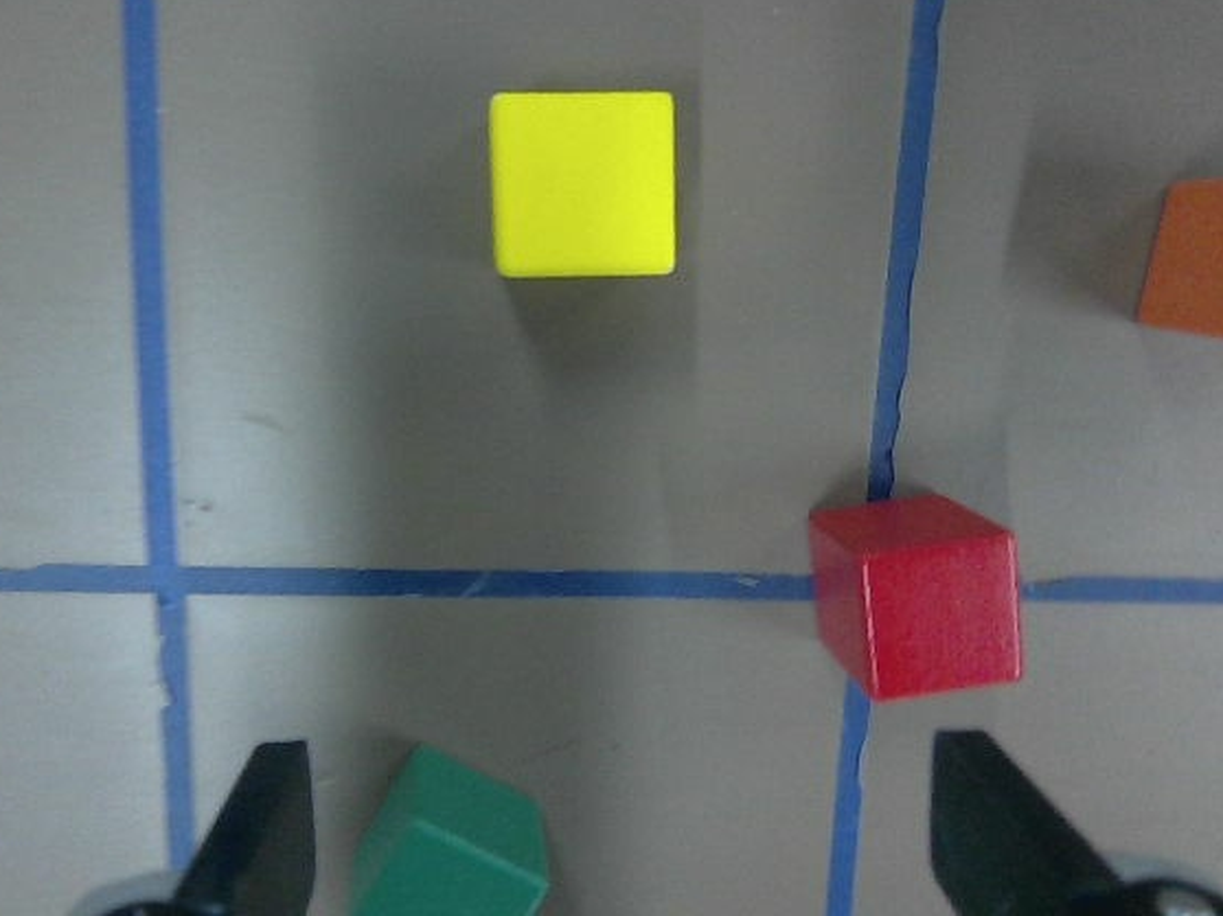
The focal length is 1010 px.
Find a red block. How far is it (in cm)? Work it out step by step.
Pixel: (915, 575)
Endpoints: (818, 608), (1019, 583)
Apparent size = √((1019 - 818)² + (608 - 583)²) = 203 px
Actual size ≈ 6.7 cm
Distance = focal length × actual size / apparent size = 1010 × 6.7 / 203 = 33.3 cm
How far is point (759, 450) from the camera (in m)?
0.370
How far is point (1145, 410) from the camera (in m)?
0.379
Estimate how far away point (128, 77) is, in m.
0.330
